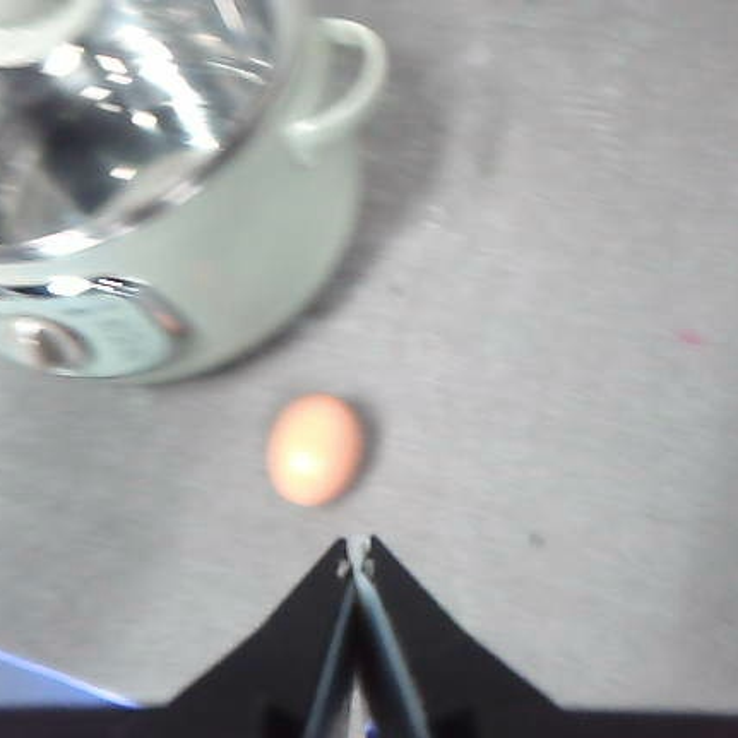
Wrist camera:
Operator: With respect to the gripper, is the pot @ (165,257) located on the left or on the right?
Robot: left
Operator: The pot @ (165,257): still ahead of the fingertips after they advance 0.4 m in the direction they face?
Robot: no
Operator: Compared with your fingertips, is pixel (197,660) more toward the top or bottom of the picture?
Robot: bottom
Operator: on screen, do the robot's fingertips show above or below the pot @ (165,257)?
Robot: below
